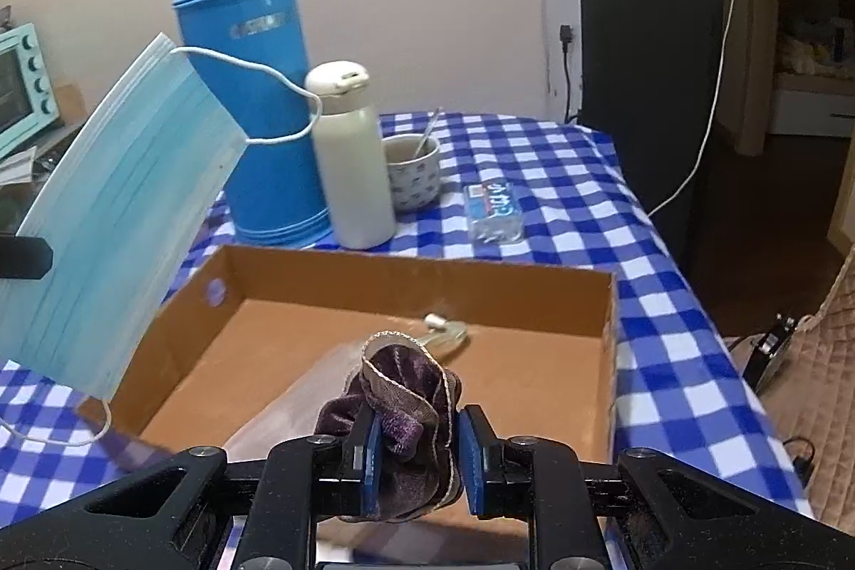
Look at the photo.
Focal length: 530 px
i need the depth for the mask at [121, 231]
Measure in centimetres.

24.3 cm

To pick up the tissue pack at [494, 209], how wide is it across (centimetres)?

5.3 cm

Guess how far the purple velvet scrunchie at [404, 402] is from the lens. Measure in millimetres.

128 mm

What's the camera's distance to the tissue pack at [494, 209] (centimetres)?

52.9 cm

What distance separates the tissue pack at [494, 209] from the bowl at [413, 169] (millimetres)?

101 mm

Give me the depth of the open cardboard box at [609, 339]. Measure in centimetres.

33.4 cm

